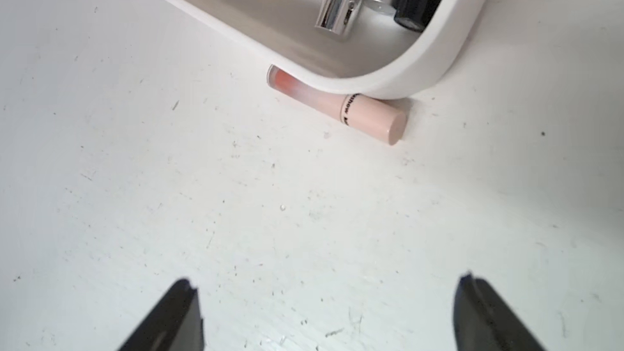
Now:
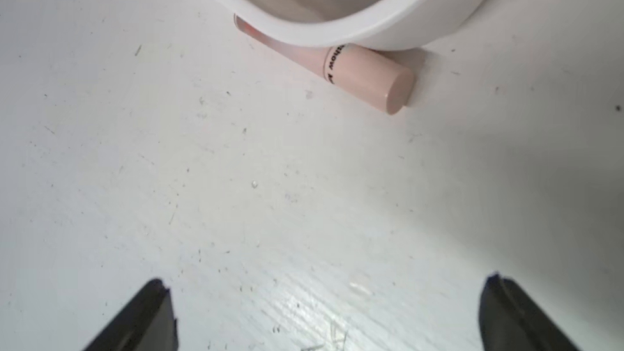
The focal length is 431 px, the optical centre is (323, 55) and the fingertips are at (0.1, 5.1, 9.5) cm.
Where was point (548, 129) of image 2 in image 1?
[501, 151]
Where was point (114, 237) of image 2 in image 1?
[153, 265]
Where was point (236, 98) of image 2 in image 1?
[265, 141]
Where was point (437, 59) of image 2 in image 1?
[421, 105]
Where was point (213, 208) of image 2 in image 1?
[247, 230]
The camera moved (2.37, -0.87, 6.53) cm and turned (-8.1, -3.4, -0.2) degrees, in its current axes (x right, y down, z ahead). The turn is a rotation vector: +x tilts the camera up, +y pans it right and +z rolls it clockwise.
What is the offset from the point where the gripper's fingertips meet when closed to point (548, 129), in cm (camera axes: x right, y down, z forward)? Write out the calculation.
Match in image 1: (501, 151)
Lens distortion: small, but non-square pixels can throw off triangulation
Depth: about 14.3 cm
Right of the camera: about 7.5 cm
Down from the camera: about 2.3 cm
From the fingertips = (right, down, depth) - fingertips = (7.5, 2.3, 14.3) - (0.1, 5.1, 9.5) = (7.4, -2.8, 4.8) cm
Would the fingertips close on that exact spot? no
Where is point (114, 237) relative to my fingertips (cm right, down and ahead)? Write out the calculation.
Match in image 1: (153, 265)
Lens distortion: small
With the camera's turn undone = (153, 265) rotated by (8.1, 3.4, 0.2) degrees = (190, 190)
Parallax in x = 190 - 114 = 76 px
Pixels from centre = 190 - 323 = -133 px
Depth = (focal length * move right - pixels from centre * move ahead) / parallax = (431 * 2.37 - (-133) * 6.53) / 76 = (1021.47 - (-868.49)) / 76 = 1889.96 / 76 = 24.9 cm
Right of the camera: about -12.1 cm
Down from the camera: about 9.9 cm
From the fingertips = (right, down, depth) - fingertips = (-12.1, 9.9, 24.9) - (0.1, 5.1, 9.5) = (-12.2, 4.8, 15.4) cm
Would the fingertips close on that exact spot? no
